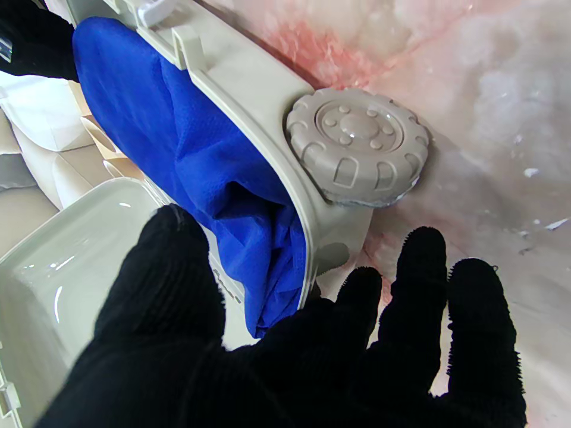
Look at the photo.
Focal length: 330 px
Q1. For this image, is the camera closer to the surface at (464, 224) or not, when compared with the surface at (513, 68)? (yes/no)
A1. No.

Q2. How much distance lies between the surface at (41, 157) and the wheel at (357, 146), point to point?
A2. Approximately 75.5 cm.

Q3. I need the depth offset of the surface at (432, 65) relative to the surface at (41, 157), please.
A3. Approximately -52.7 cm.

